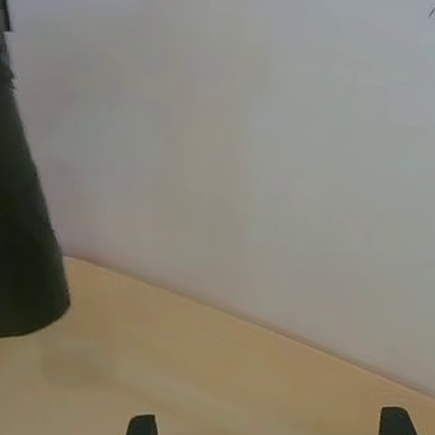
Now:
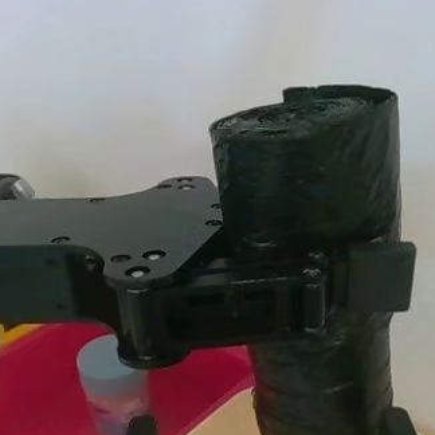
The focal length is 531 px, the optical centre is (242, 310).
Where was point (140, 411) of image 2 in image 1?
out of view
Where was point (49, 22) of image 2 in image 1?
out of view
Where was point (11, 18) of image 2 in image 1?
out of view
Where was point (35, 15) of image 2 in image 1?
out of view
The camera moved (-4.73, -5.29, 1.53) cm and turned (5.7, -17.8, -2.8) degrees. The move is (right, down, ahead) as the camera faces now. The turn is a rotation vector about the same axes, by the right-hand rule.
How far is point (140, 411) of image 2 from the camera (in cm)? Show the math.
In image 1: out of view, so can't triangulate
Depth by eye ≈ 40.0 cm
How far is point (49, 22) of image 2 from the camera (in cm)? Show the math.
In image 1: out of view, so can't triangulate
Depth by eye ≈ 40.8 cm
